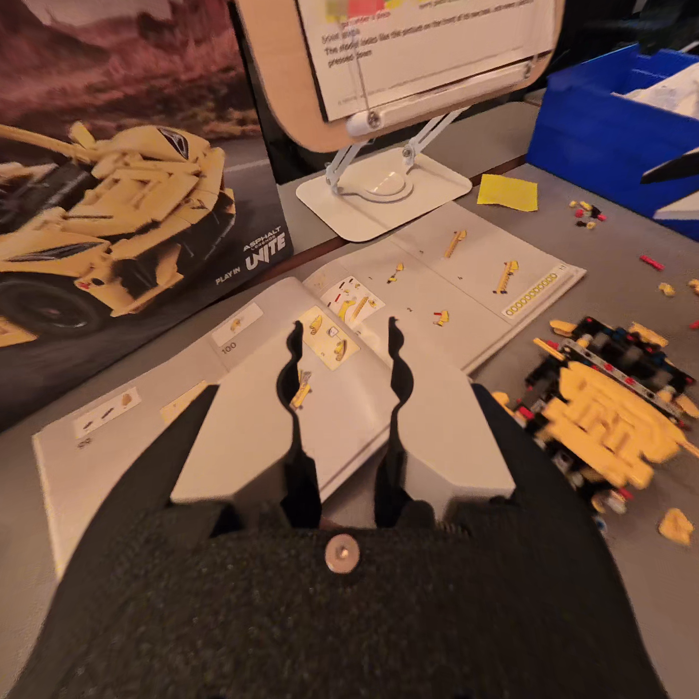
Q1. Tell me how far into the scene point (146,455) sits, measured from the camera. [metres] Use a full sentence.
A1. Relative to the camera, point (146,455) sits at a depth of 0.070 metres.

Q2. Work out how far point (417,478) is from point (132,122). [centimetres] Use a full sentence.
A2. The segment joining point (417,478) and point (132,122) has a length of 27.6 centimetres.

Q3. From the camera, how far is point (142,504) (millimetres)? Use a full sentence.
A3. Point (142,504) appears at a camera distance of 60 millimetres.

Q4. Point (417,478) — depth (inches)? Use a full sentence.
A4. Point (417,478) lies at roughly 2.7 inches from the camera.

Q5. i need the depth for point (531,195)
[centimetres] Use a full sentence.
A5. The z-distance from the camera to point (531,195) is 41.2 centimetres.

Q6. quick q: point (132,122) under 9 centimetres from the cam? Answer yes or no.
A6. No

